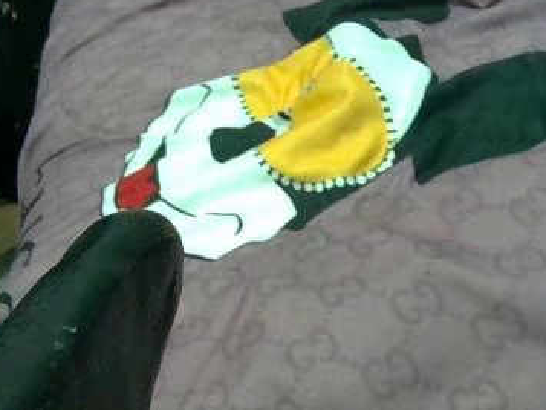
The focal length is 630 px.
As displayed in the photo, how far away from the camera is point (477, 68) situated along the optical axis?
30.1 cm

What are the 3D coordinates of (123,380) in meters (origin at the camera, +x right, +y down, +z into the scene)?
(-0.019, 0.022, 0.079)

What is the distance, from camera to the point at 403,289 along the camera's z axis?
199 millimetres

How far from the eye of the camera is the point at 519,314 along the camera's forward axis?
181mm

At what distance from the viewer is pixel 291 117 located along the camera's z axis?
0.33 metres

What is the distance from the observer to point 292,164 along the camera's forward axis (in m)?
0.30

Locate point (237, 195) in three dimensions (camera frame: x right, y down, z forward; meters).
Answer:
(-0.017, -0.005, 0.304)

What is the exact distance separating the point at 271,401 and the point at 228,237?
10.9 cm

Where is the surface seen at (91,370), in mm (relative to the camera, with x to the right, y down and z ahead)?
(-19, 18, 68)

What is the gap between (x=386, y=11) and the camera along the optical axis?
0.38 metres

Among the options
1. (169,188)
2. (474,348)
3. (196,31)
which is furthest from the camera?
(196,31)

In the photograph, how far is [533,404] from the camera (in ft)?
0.56

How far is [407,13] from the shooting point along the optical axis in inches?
14.85

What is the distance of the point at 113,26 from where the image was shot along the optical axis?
51.1 cm

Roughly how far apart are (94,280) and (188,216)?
0.752 feet

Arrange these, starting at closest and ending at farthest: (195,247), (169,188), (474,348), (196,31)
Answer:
(474,348) < (195,247) < (169,188) < (196,31)

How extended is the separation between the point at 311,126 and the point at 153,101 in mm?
142

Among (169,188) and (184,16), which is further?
(184,16)

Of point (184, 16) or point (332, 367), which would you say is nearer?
point (332, 367)

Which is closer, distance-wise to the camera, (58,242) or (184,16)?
(58,242)

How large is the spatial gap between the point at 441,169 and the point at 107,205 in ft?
0.58

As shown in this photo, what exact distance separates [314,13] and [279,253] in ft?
0.68

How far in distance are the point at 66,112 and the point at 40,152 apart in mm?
33
